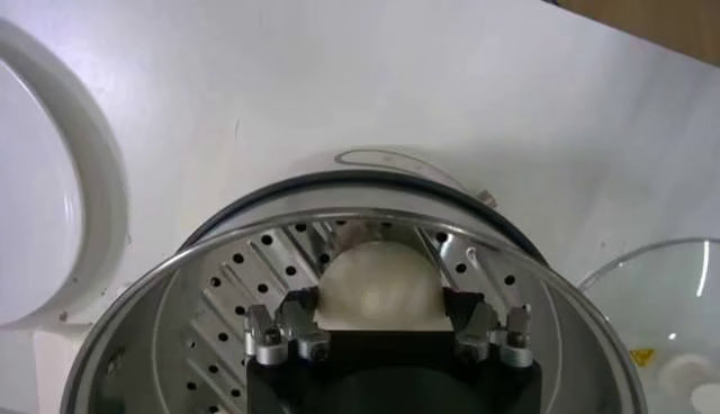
Estimate the distance between the camera and the surface at (191, 168). I need it in m. Tell me briefly. Answer: About 0.362 m from the camera.
Which is the more faraway one, the surface at (204, 329) or the surface at (304, 52)? Tell me briefly. Answer: That would be the surface at (304, 52).
Is the surface at (143, 378) further away from the camera than the surface at (686, 30)? Yes or no? Answer: No.
Let me know the depth of the surface at (648, 353). I need it in m. Tell me briefly. Answer: Its depth is about 0.404 m.
Depth to the surface at (654, 128), please. I need it in m. Tell me briefly. Answer: 0.358 m or so.
For the log: distance between the surface at (648, 353) and the surface at (204, 329), in m? Tell me briefly. Answer: It comes to 0.452 m.
